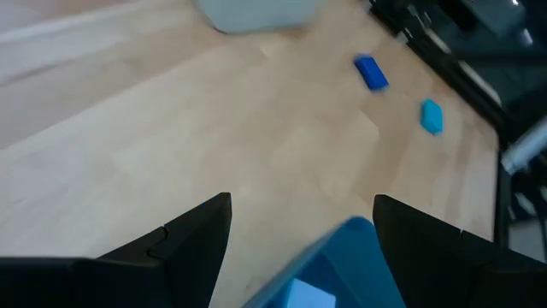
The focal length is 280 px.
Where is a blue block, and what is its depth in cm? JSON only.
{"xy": [367, 67], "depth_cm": 44.9}
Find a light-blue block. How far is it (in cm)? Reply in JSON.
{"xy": [432, 111], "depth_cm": 48.7}
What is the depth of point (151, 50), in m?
0.292
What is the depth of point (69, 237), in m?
0.189
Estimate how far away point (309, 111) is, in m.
0.360
